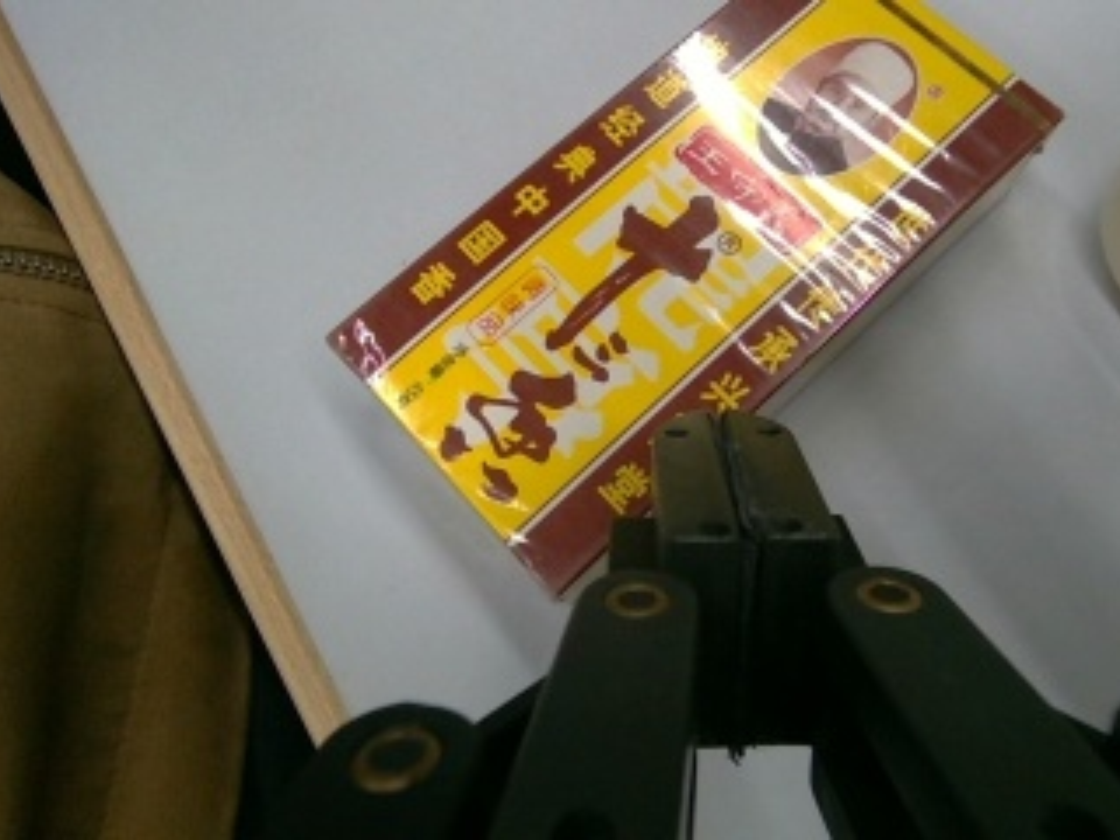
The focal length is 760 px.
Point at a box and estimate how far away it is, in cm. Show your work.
Position in the image: (694, 250)
Edges: (595, 114), (816, 367)
Apparent span = √((816 - 595)² + (367 - 114)²) = 336 px
Physical span ≈ 6.0 cm
Distance from the camera = focal length × physical span / apparent span = 760 × 6.0 / 336 = 13.6 cm
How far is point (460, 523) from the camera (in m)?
0.144
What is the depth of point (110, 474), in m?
0.194
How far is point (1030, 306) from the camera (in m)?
0.150
